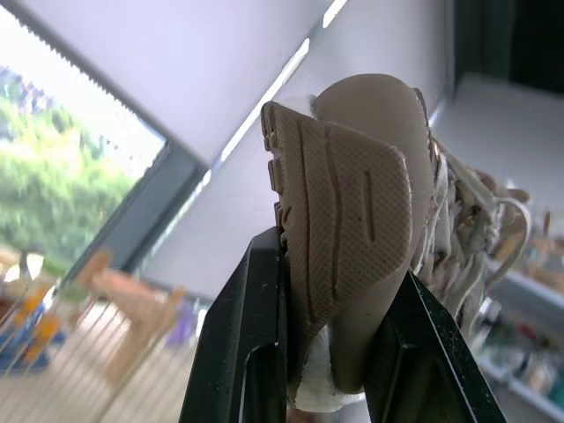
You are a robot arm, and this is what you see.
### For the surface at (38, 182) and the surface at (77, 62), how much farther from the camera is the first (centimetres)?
~13.4 centimeters

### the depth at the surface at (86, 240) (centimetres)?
~116.4 centimeters

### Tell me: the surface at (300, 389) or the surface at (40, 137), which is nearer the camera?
the surface at (300, 389)

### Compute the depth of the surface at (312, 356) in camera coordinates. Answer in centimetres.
~6.9 centimeters

